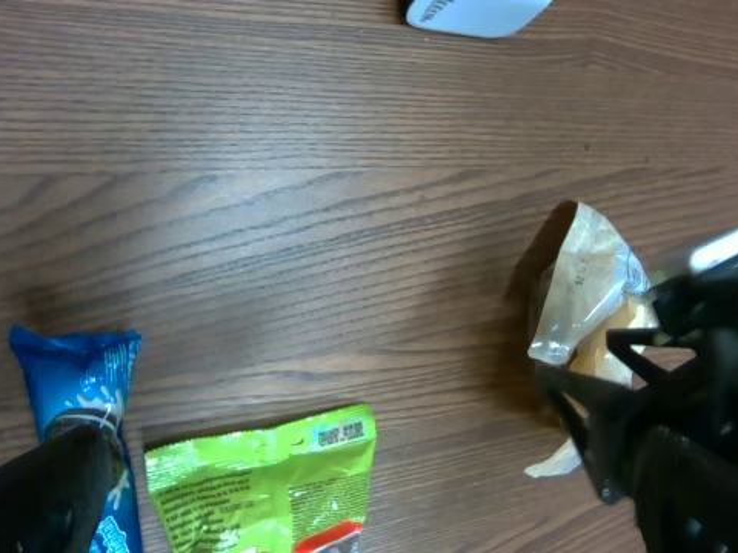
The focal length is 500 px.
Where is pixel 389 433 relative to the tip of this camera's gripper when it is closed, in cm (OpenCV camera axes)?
(1.6, 7.7, 25.5)

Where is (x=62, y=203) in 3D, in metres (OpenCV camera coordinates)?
(-0.167, -0.040, 0.268)

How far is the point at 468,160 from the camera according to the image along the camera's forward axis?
0.361 meters

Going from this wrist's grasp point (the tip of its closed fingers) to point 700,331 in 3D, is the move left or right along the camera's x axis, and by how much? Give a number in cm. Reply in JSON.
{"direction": "right", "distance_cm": 14.3}

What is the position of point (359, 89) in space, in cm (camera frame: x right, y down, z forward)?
(-0.7, -12.2, 32.7)

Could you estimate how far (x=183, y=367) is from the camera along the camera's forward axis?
0.297 metres

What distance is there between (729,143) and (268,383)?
18.38 inches

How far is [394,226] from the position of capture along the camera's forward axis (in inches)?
13.49

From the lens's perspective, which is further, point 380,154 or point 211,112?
point 380,154

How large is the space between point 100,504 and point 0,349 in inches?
8.96

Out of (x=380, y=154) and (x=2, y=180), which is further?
(x=380, y=154)

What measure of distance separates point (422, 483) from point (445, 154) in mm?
238

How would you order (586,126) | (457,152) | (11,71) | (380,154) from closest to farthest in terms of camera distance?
(11,71)
(380,154)
(457,152)
(586,126)

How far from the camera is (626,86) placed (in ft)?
1.353

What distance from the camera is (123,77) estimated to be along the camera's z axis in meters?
0.276

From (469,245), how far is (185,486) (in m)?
0.245

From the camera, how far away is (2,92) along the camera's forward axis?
10.06 inches

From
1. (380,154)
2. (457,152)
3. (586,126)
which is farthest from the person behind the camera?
(586,126)

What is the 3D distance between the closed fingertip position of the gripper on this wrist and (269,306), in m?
0.227

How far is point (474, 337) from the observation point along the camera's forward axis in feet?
1.220

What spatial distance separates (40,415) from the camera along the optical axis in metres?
0.242

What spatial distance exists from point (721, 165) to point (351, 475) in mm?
433

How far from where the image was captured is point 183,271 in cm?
29.4

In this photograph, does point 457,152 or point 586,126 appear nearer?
point 457,152

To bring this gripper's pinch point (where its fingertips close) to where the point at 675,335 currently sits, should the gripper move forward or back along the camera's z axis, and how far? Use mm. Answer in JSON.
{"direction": "forward", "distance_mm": 130}

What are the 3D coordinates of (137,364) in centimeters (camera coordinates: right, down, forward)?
(-13.4, 5.1, 28.7)

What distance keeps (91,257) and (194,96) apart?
10.9 centimetres
